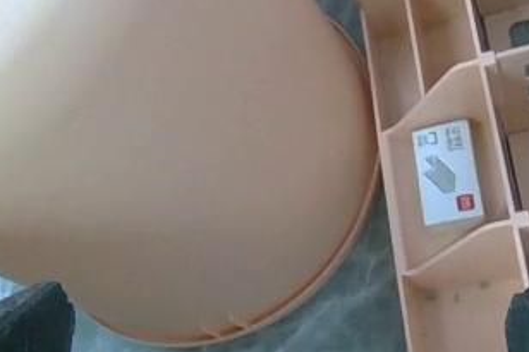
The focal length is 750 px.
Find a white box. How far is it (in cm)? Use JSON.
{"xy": [450, 198], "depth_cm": 37.7}
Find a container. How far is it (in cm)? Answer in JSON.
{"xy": [36, 64], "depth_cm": 22.8}
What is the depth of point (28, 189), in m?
0.260
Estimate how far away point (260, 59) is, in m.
0.307
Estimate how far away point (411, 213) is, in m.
0.388
